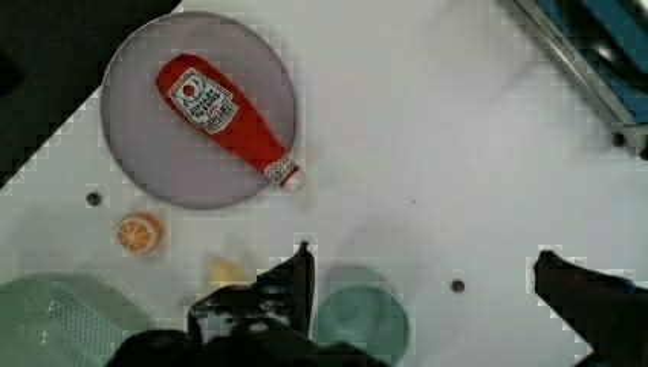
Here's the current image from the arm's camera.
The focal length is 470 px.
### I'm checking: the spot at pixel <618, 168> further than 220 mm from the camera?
yes

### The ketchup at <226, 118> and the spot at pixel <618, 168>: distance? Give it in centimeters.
It comes to 44.4 cm.

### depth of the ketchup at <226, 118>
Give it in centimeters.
It's 50.4 cm away.

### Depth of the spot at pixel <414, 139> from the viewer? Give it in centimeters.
I'd estimate 54.1 cm.

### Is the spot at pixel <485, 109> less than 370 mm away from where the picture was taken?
no

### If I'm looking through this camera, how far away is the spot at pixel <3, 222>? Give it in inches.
About 21.7 in.

